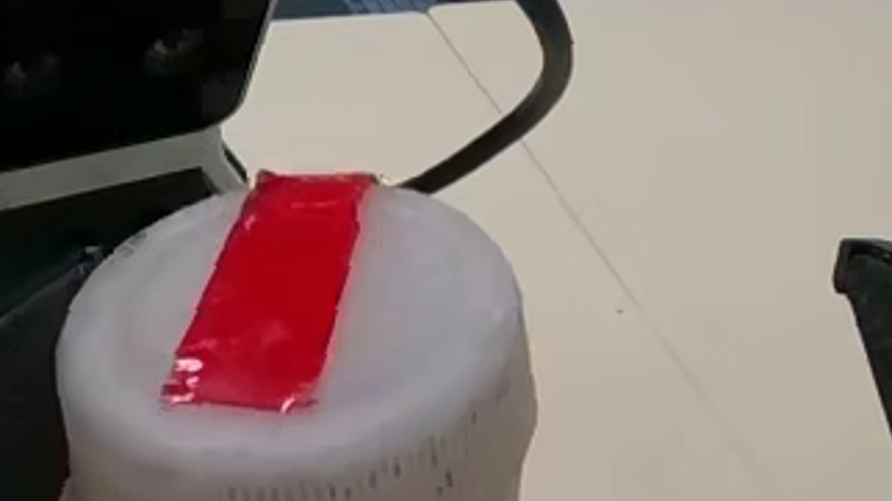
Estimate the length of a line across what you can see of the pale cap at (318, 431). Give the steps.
True span: about 3.5 cm
Opposite edges: (70, 445), (532, 419)
Span in pixels = sqrt((532 - 70)^2 + (445 - 419)^2) = 463 px
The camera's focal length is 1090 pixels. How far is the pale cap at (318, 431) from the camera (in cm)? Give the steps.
Depth = focal length * true span / span in pixels = 1090 * 3.5 / 463 = 8.2 cm
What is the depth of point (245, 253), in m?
0.090
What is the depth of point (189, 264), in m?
0.089
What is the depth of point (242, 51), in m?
0.134
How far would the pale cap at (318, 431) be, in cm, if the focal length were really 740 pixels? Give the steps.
Depth = focal length * true span / span in pixels = 740 * 3.5 / 463 = 5.6 cm
